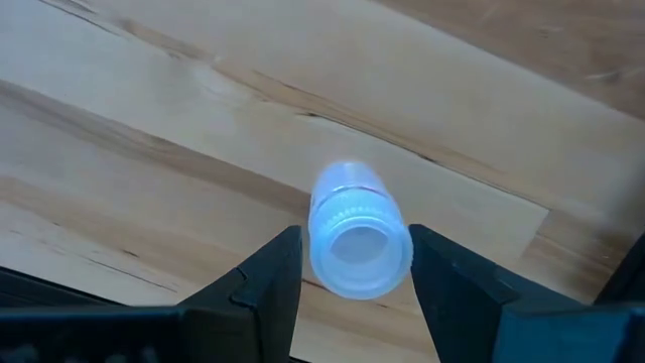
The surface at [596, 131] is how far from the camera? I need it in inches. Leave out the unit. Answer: 5.9
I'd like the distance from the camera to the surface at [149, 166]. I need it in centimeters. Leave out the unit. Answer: 15.3
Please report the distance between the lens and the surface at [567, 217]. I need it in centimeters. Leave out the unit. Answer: 16.3
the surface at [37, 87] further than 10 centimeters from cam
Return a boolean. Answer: True
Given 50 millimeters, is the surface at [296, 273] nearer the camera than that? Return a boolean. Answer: False
